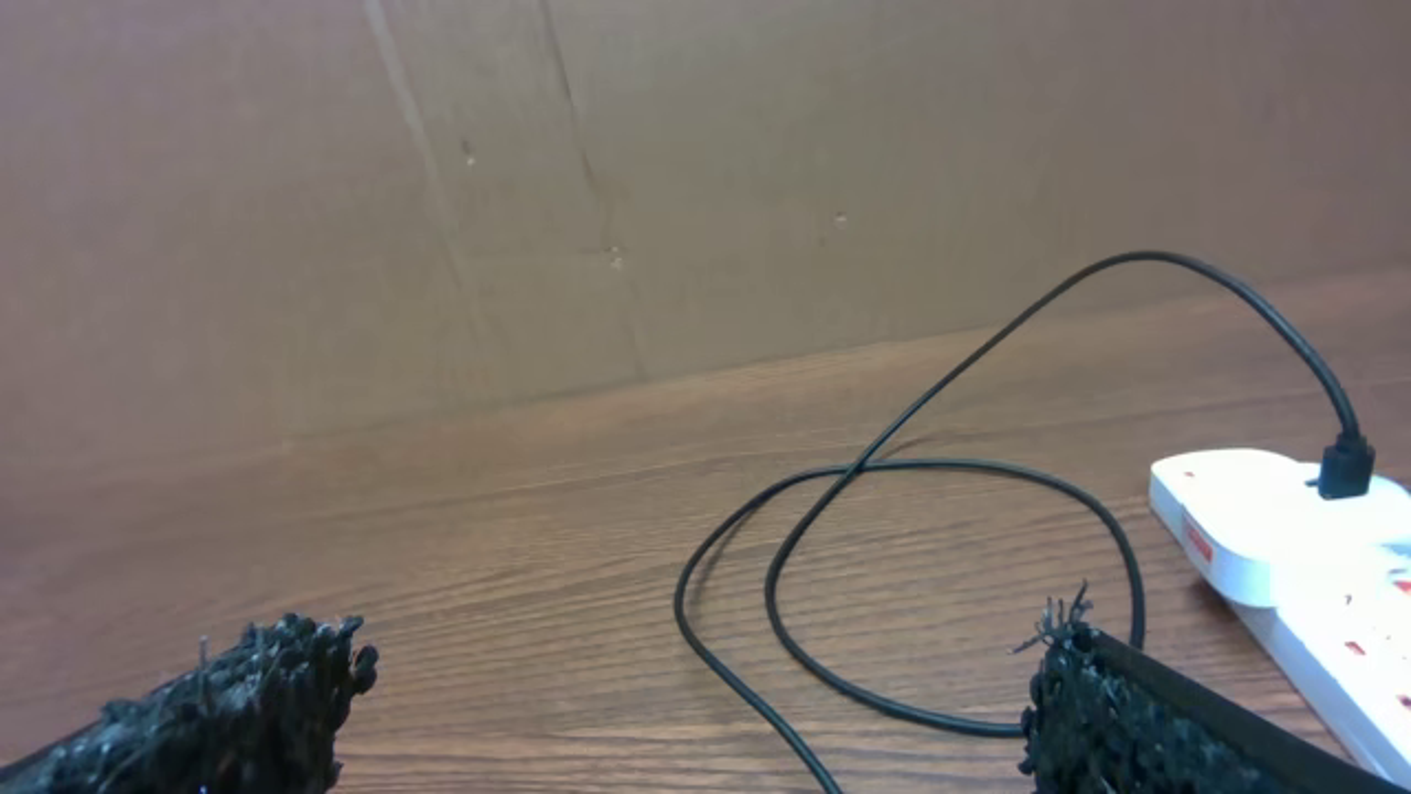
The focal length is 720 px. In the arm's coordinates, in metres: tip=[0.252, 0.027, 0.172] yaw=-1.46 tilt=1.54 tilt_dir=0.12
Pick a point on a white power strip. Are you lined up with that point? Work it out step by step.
White power strip: at (1295, 552)
Going straight down, the gripper lands: below the image
Gap right in the image ≈ 0.187 m
Gap up in the image ≈ 0.134 m
Image right, in the arm's axes = (cos(yaw), sin(yaw)) = (cos(-1.46), sin(-1.46)) = (0.111, -0.994)
Image up, in the arm's axes = (-sin(yaw), cos(yaw)) = (0.994, 0.111)
Move = gap right * image right + gap up * image up = 0.187 * (0.111, -0.994) + 0.134 * (0.994, 0.111) = (0.154, -0.171) m
New position = tip + move = (0.252, 0.027) + (0.154, -0.171) = (0.406, -0.144) m
Distance to move = sqrt(0.154^2 + (-0.171)^2) = 0.230 m
Lined up (within 0.02 m)? 0.230 >= 0.02, so no
